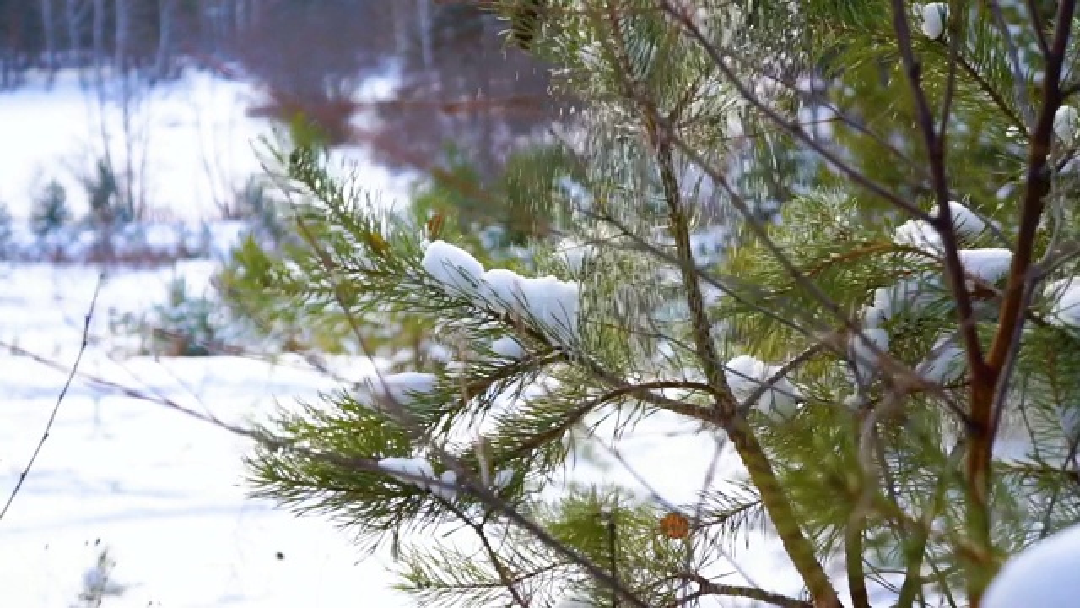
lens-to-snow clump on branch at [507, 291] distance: 1.8 metres
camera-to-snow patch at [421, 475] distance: 1.7 metres
